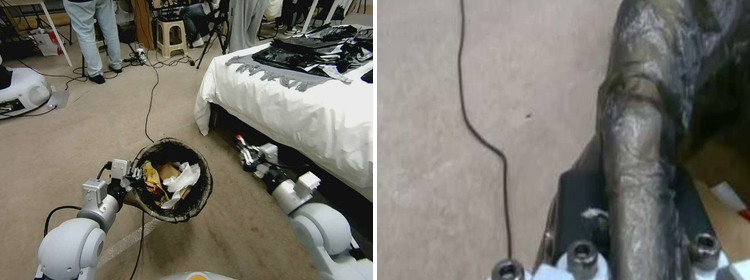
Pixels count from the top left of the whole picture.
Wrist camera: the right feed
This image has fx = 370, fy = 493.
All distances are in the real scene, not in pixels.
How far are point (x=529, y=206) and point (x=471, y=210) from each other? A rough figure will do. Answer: 104 millimeters.
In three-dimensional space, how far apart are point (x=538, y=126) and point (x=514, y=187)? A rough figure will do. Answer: 132 millimeters.
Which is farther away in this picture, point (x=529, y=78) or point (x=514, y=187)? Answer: Point (x=529, y=78).
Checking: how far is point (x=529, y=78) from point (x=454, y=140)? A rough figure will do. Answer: 213 millimeters.
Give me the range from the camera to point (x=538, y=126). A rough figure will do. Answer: 772 millimeters.
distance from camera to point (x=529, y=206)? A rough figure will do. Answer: 653 millimeters.
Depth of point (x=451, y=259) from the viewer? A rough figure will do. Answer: 595 millimeters.
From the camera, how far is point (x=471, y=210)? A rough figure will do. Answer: 653 millimeters.
